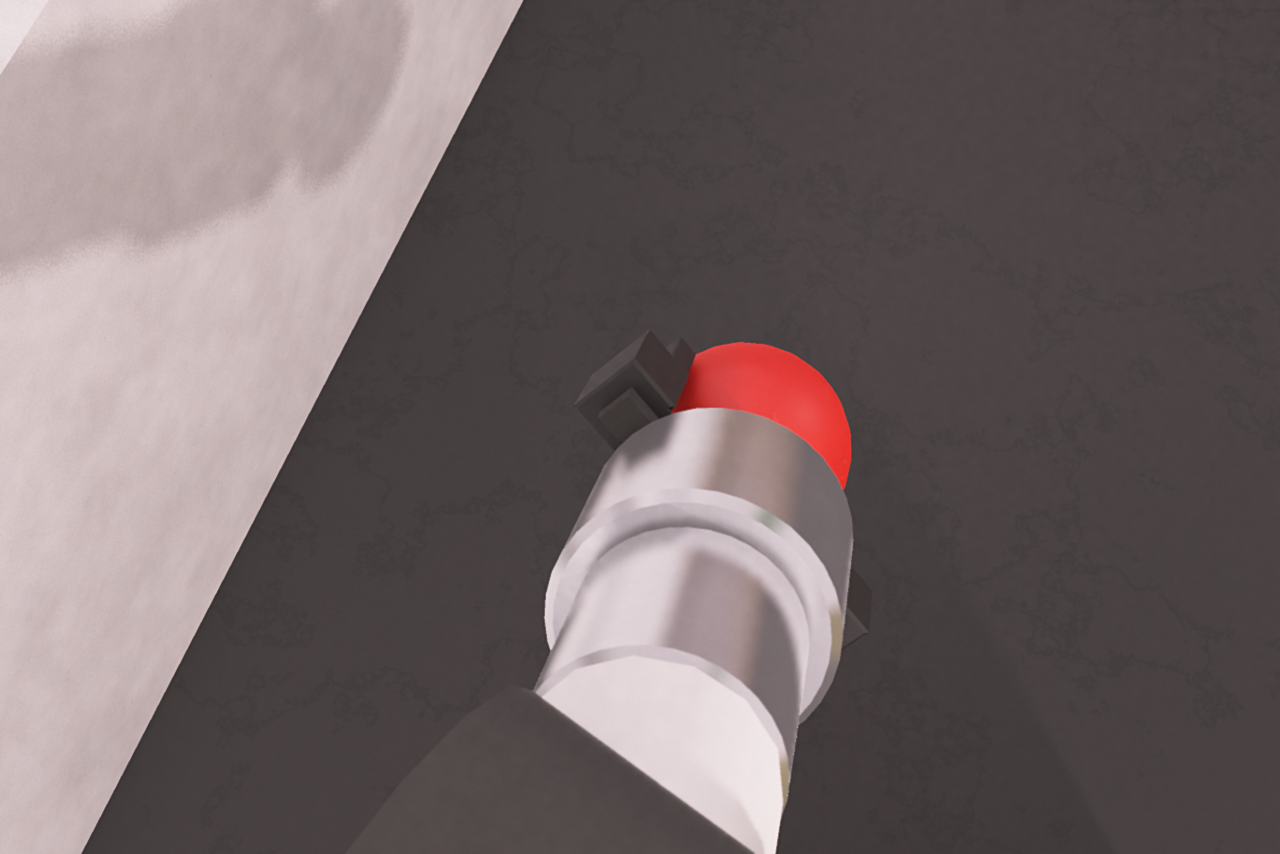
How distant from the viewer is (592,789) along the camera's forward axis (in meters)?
0.28

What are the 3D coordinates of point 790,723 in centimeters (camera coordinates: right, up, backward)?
(3.2, -6.3, -36.1)

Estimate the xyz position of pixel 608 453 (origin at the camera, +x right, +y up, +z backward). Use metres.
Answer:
(-0.016, -0.014, -0.871)

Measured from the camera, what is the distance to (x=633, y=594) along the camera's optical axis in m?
0.37

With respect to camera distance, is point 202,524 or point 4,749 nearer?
point 4,749

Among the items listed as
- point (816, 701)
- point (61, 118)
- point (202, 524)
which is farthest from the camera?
point (202, 524)

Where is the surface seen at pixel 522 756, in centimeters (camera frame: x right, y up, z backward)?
(-1.9, -5.4, -27.7)

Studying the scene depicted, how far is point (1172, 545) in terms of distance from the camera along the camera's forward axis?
847 millimetres

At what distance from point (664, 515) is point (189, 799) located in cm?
48.1

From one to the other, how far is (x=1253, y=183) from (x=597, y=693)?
0.71 m

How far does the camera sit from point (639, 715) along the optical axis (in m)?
0.32

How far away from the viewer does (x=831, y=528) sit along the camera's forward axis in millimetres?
430

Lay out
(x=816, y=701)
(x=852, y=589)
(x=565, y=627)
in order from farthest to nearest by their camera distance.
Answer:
(x=852, y=589) > (x=816, y=701) > (x=565, y=627)

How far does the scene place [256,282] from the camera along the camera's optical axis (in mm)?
760

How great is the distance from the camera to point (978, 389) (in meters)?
0.88

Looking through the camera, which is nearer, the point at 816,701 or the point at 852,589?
the point at 816,701

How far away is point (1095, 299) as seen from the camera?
90.0cm

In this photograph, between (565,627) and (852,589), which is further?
(852,589)

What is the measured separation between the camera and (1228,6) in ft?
3.19

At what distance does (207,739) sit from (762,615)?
0.51 meters

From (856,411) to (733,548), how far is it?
490 mm

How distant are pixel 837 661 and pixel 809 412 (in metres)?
0.11

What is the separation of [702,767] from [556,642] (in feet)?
0.24
